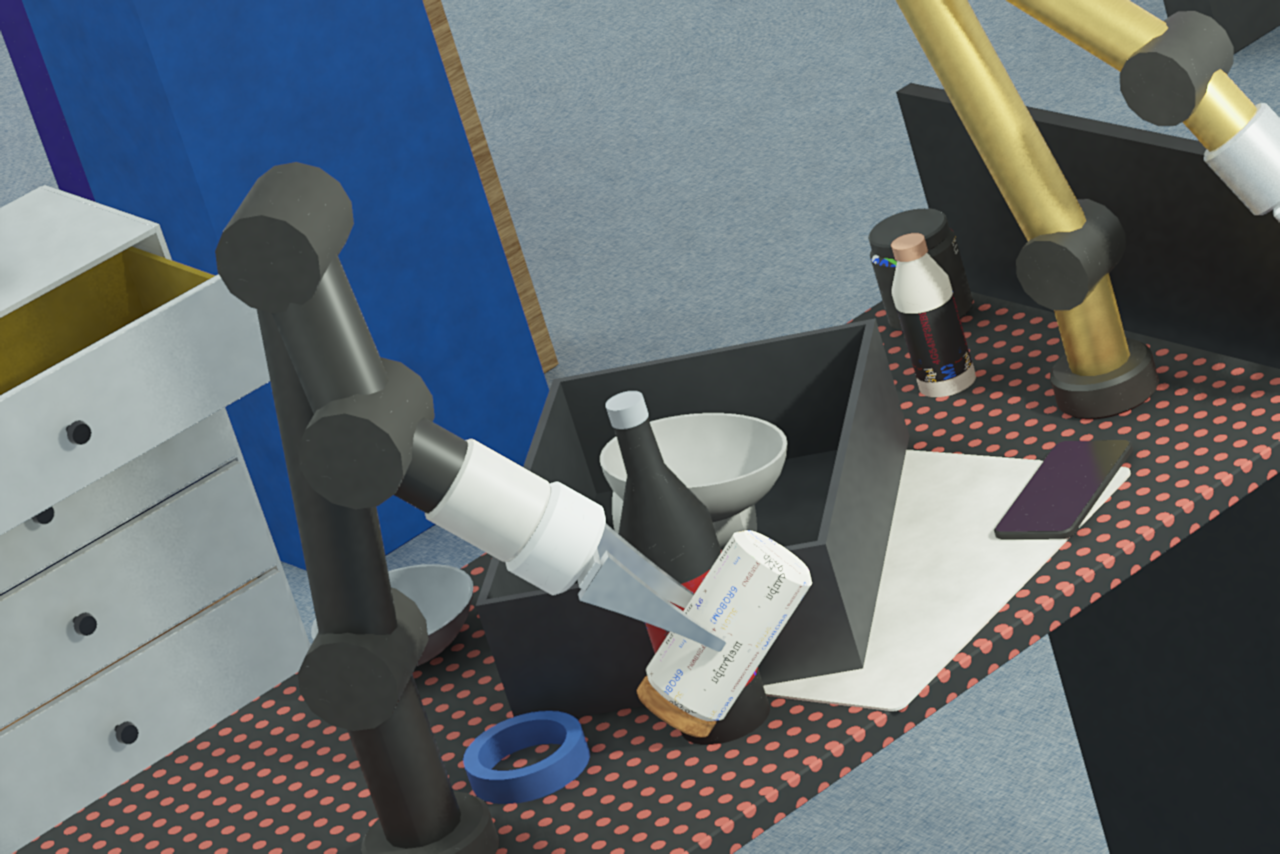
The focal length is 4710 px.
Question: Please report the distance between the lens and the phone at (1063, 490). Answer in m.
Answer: The phone at (1063, 490) sits about 4.01 metres away.

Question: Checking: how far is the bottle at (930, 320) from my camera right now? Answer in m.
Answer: 4.22 metres from the camera.

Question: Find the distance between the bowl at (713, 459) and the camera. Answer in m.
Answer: Close to 4.06 metres.

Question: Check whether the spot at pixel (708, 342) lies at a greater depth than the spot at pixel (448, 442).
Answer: Yes.

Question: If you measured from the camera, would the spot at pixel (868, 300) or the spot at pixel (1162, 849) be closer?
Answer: The closer one is the spot at pixel (1162, 849).

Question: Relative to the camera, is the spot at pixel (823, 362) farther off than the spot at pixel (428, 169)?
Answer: No.

